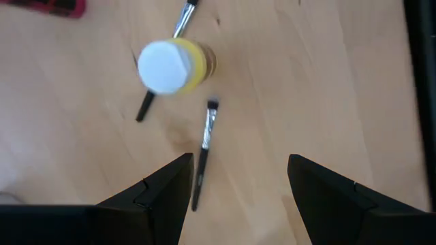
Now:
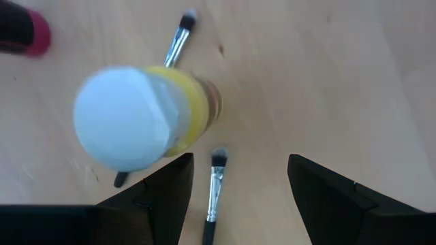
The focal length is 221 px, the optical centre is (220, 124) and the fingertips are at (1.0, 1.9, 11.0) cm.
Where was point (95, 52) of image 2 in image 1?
[121, 19]
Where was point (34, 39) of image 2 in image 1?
[75, 6]
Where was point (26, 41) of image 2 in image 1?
[70, 7]
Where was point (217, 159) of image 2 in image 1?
[211, 104]
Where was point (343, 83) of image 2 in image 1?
[306, 53]
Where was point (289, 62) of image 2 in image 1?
[269, 35]
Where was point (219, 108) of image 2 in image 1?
[214, 66]
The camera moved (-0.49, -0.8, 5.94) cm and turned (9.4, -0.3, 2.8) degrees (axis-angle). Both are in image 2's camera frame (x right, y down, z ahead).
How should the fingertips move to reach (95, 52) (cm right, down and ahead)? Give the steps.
Same point in image 1: (121, 19)
Lens distortion: small
Corrected for the turn = (121, 19) rotated by (-9.4, 0.3, -2.8) degrees = (124, 65)
Parallax in x = 124 - 95 = 29 px
Pixels from centre = 124 - 220 = -96 px
Depth = (focal length × move right - pixels from centre × move ahead) / parallax = (221 × (-0.49) - (-96) × 5.94) / 29 = (-108.29 - (-570.24)) / 29 = 461.95 / 29 = 15.9 cm
Right of the camera = (x - centre x) × depth / focal length = (95 - 220) × 15.9 / 221 = -9.0 cm
Down from the camera = (y - centre y) × depth / focal length = (52 - 124) × 15.9 / 221 = -5.2 cm
From the fingertips = (right, down, depth) - fingertips = (-9.0, -5.2, 15.9) - (1.0, 1.9, 11.0) = (-10.0, -7.1, 4.9) cm
Between the fingers? no
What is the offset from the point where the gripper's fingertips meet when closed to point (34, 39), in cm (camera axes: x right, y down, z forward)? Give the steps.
Same point in image 1: (75, 6)
Lens distortion: small
Corrected for the turn = (75, 6) rotated by (-9.4, 0.3, -2.8) degrees = (82, 56)
Parallax in x = 82 - 34 = 48 px
Pixels from centre = 82 - 220 = -138 px
Depth = (focal length × move right - pixels from centre × move ahead) / parallax = (221 × (-0.49) - (-138) × 5.94) / 48 = (-108.29 - (-819.72)) / 48 = 711.43 / 48 = 14.8 cm
Right of the camera ≈ -12.6 cm
Down from the camera ≈ -5.8 cm
From the fingertips = (right, down, depth) - fingertips = (-12.6, -5.8, 14.8) - (1.0, 1.9, 11.0) = (-13.6, -7.7, 3.8) cm
Between the fingers? no
